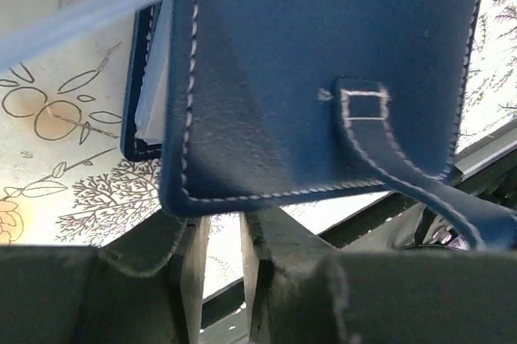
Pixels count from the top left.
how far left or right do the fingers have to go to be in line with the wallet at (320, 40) Right: 0.9 inches
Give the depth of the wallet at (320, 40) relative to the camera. 3.6 inches
